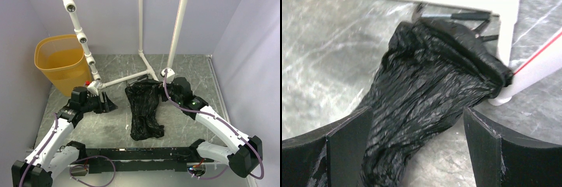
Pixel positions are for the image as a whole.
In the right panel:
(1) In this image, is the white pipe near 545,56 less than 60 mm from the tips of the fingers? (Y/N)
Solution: N
